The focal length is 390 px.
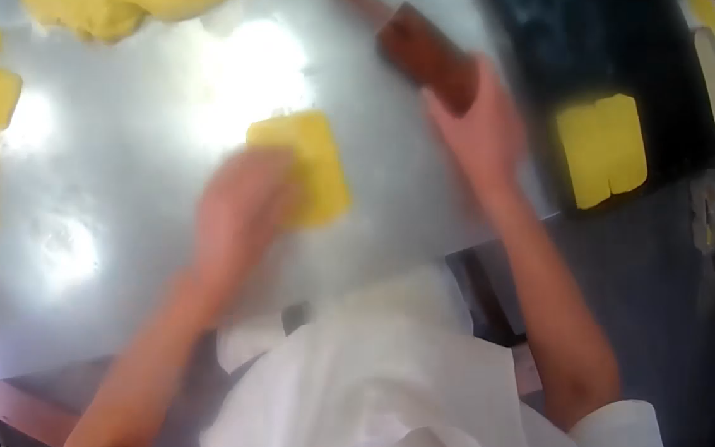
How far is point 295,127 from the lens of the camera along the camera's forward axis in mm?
430

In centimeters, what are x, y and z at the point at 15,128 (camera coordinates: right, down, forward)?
(-49.2, -15.8, 39.7)

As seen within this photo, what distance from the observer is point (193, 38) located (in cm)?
40.9

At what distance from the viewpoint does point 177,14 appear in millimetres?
387

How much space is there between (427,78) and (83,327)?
62.2 cm

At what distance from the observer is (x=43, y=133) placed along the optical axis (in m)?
0.410

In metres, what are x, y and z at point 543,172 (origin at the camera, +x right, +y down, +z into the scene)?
(0.253, -0.069, 0.475)

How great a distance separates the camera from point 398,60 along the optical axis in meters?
0.404

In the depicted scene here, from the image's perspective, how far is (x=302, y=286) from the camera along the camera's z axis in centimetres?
47.0

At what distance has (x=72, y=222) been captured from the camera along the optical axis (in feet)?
1.421

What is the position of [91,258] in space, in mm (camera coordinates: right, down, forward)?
(-371, 47, 452)

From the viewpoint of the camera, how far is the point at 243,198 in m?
0.326

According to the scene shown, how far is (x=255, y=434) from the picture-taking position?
0.203m
